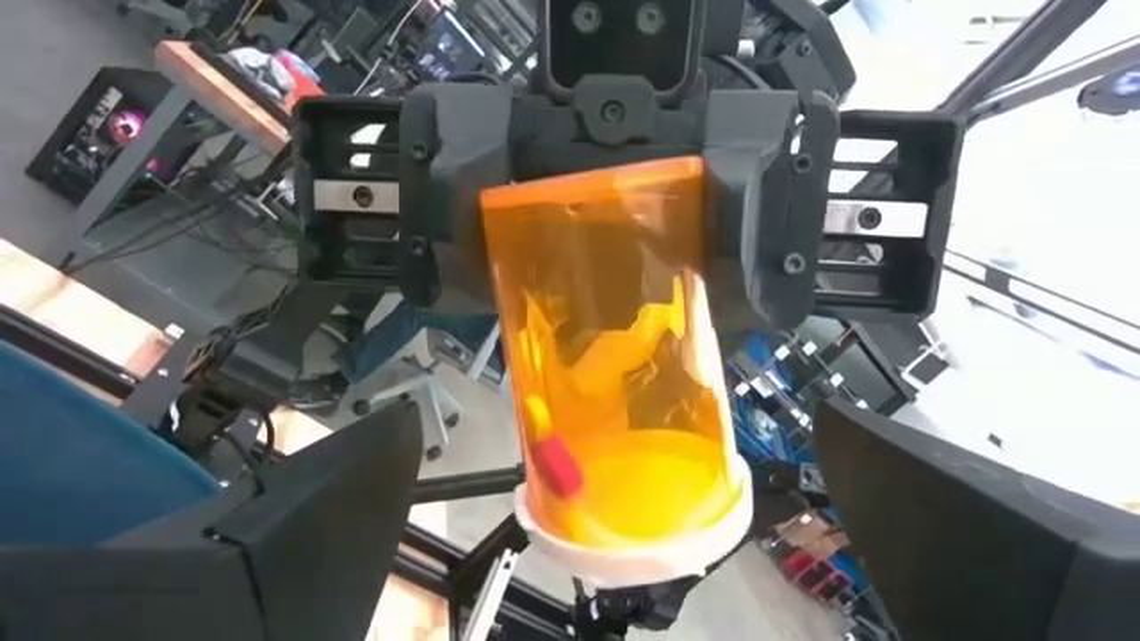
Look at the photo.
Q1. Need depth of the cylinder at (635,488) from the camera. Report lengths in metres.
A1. From the viewpoint of this photo, the cylinder at (635,488) is 0.100m away.

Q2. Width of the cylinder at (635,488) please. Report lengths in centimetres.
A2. A grasp on the cylinder at (635,488) requires a jaw opening of about 3.7cm.

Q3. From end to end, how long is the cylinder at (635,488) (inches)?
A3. In real life, the cylinder at (635,488) is about 2.7in long.

